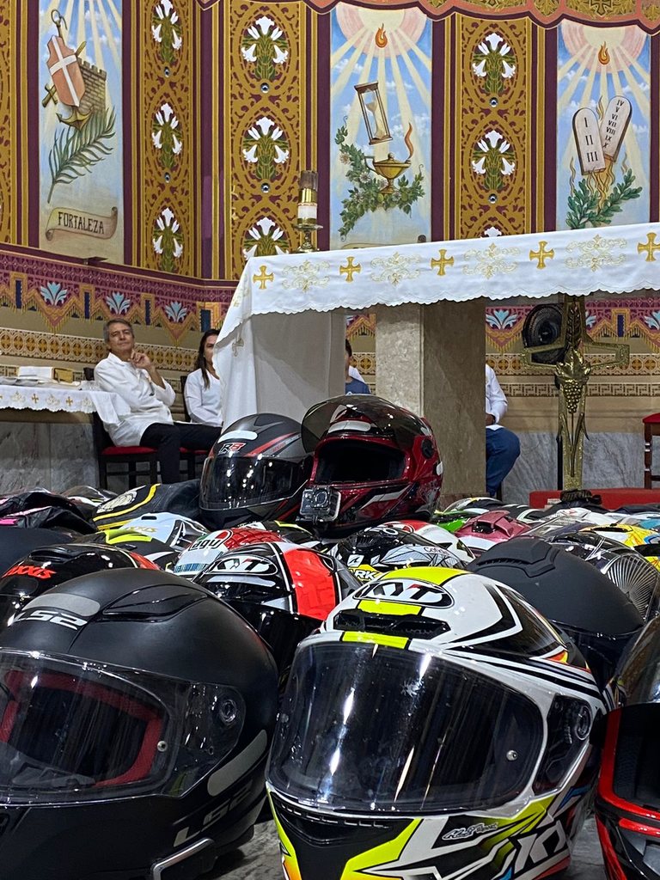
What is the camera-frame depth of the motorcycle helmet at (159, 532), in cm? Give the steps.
Edges: (121, 527), (208, 533)
Physical span across the view ≈ 28.3 cm
Apparent span = sqrt((208 - 121)^2 + (533 - 527)^2) = 87 px
Focal length ≈ 1210 px
Depth = focal length * physical span / apparent span = 1210 * 28.3 / 87 = 393.6 cm
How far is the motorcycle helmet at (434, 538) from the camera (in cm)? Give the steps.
Edges: (394, 521), (474, 559)
Physical span across the view ≈ 26.1 cm
Apparent span = sqrt((474 - 394)^2 + (559 - 521)^2) = 89 px
Depth = focal length * physical span / apparent span = 1210 * 26.1 / 89 = 354.8 cm
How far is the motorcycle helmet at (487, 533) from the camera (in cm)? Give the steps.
Edges: (454, 534), (529, 527)
Physical span across the view ≈ 24.1 cm
Apparent span = sqrt((529 - 454)^2 + (534 - 527)^2) = 75 px
Depth = focal length * physical span / apparent span = 1210 * 24.1 / 75 = 388.8 cm
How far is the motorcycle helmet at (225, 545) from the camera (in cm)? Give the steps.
Edges: (172, 571), (271, 529)
Physical span across the view ≈ 28.5 cm
Apparent span = sqrt((271 - 172)^2 + (571 - 529)^2) = 108 px
Depth = focal length * physical span / apparent span = 1210 * 28.5 / 108 = 319.3 cm
